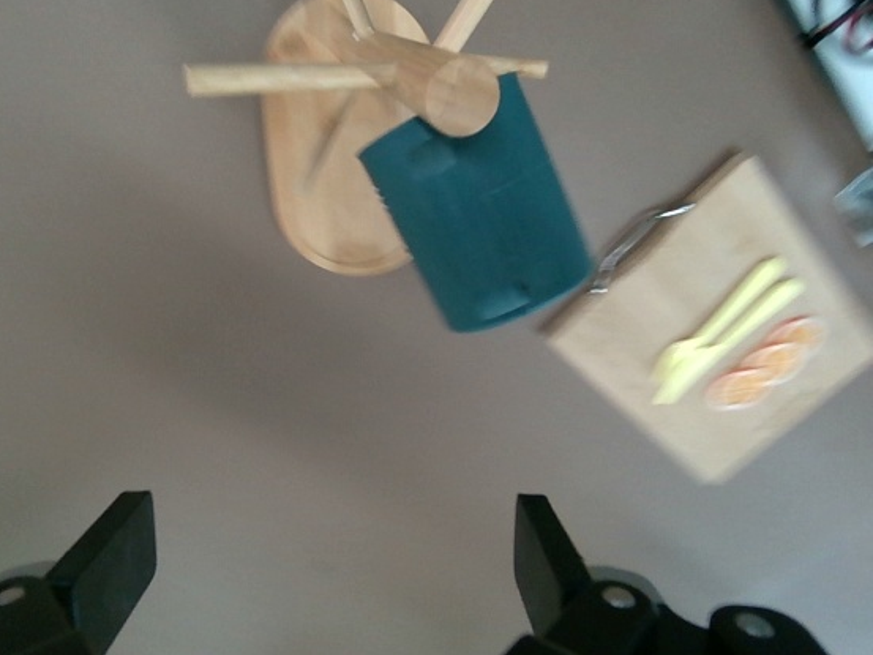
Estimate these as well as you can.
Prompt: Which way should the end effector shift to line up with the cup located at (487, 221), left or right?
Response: right

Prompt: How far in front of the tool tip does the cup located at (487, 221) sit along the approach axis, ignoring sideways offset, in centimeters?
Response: 8.0

